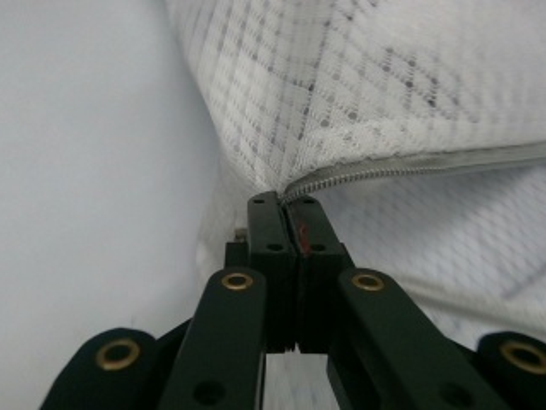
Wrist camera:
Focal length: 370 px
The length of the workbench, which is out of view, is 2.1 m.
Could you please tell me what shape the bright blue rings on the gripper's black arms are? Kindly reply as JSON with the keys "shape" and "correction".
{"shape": "round", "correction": "The rings on the black arms are brass or gold coloured, not bright blue."}
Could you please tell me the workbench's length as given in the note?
The workbench's length is given as 2.1 m.
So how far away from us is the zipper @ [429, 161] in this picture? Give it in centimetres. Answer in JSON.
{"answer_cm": 15.1}
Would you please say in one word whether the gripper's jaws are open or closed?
Closed
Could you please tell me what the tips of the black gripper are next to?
The gripper's tips are next to the end of the curved zipper on the white mesh fabric.
